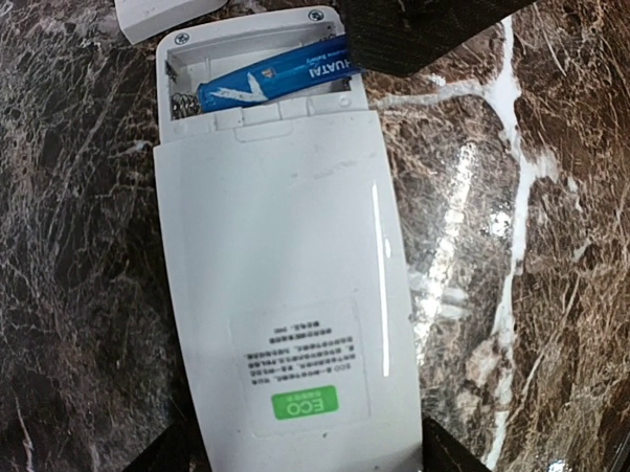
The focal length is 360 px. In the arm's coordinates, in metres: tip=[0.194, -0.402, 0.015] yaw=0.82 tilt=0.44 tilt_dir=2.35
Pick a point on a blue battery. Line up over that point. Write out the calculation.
Blue battery: at (318, 63)
Where the gripper would land: (303, 442)
Error right in the picture ≈ 0.005 m
Error up in the picture ≈ 0.097 m
Picture right, in the arm's axes = (cos(yaw), sin(yaw)) = (cos(0.82), sin(0.82)) = (0.682, 0.731)
Picture up, in the arm's axes = (-sin(yaw), cos(yaw)) = (-0.731, 0.682)
Move = error right * picture right + error up * picture up = 0.005 * (0.682, 0.731) + 0.097 * (-0.731, 0.682) = (-0.067, 0.070) m
Target = tip + move = (0.194, -0.402) + (-0.067, 0.070) = (0.127, -0.332) m
Length of the move = sqrt((-0.067)^2 + 0.070^2) = 0.097 m
Lined up before the move (within 0.02 m)? 0.097 >= 0.02, so no
